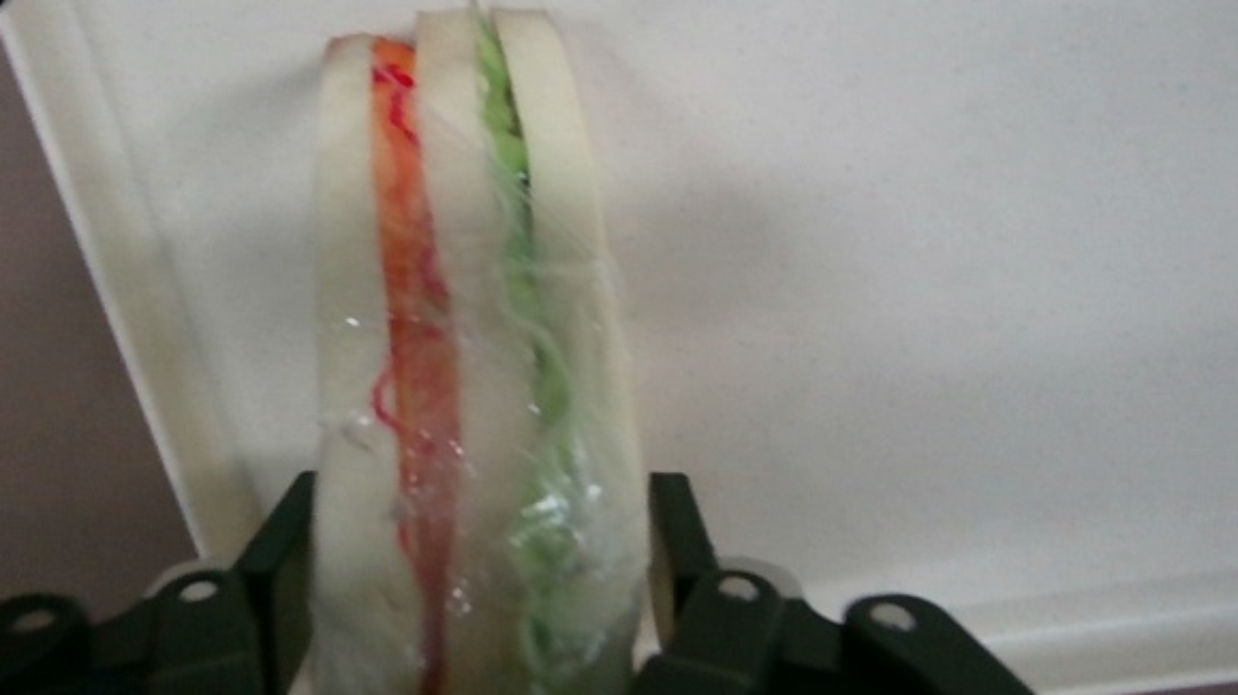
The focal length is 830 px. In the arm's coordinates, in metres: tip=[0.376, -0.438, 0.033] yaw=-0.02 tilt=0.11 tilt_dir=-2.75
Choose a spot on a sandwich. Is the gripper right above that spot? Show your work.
Sandwich: pixel (471, 338)
Where the gripper would land: (498, 505)
Gap right in the picture ~ 0.003 m
Gap up in the picture ~ 0.045 m
Picture right, in the arm's axes = (cos(yaw), sin(yaw)) = (cos(-0.02), sin(-0.02)) = (1.000, -0.020)
Picture up, in the arm's axes = (-sin(yaw), cos(yaw)) = (0.020, 1.000)
Move = gap right * picture right + gap up * picture up = 0.003 * (1.000, -0.020) + 0.045 * (0.020, 1.000) = (0.004, 0.045) m
Target = tip + move = (0.376, -0.438) + (0.004, 0.045) = (0.380, -0.393) m
Distance to move = sqrt(0.004**2 + 0.045**2) = 0.045 m
Lined up (within 0.02 m)? 0.045 >= 0.02, so no
